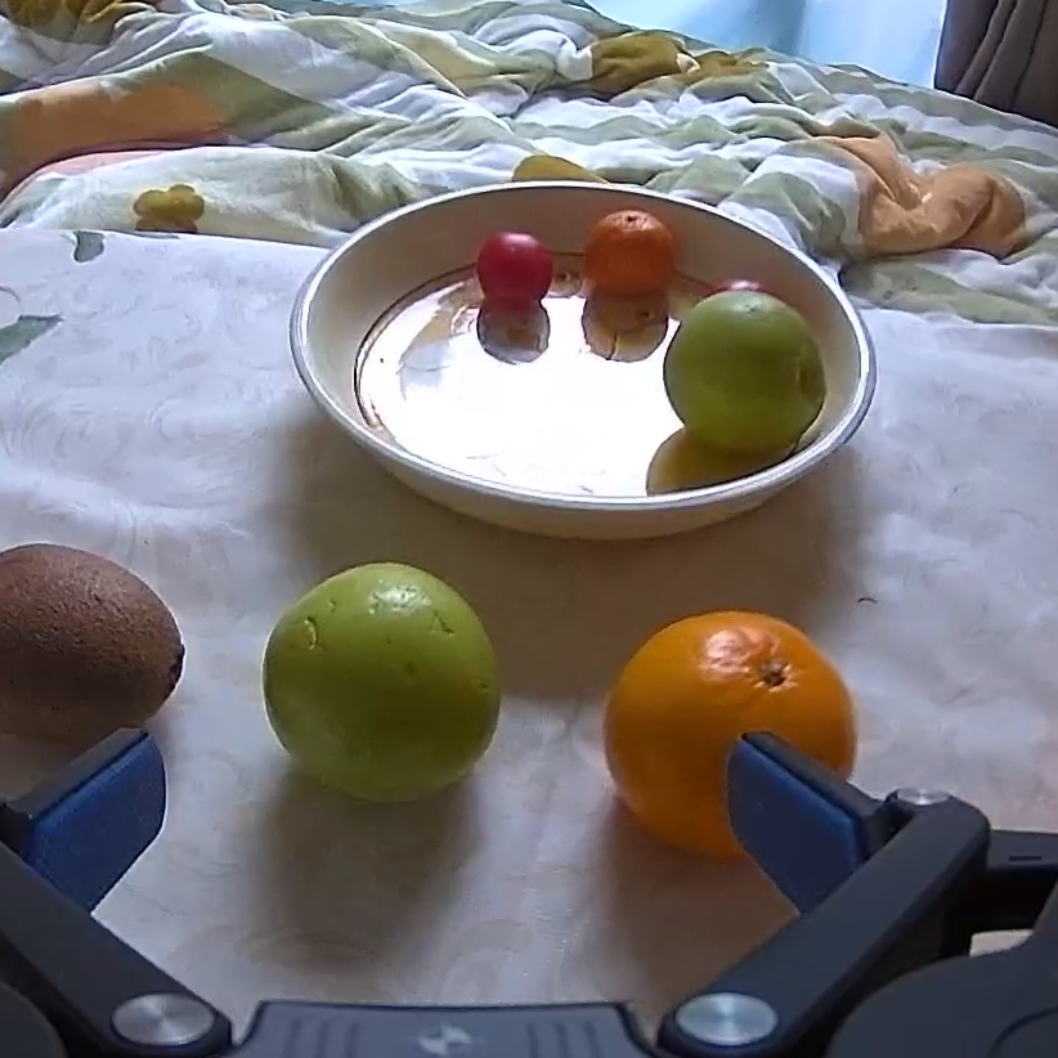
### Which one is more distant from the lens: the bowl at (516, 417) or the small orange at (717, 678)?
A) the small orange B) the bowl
B)

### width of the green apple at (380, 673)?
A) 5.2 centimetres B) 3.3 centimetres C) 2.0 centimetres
A)

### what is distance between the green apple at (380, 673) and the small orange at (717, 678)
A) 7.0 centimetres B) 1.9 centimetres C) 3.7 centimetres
A)

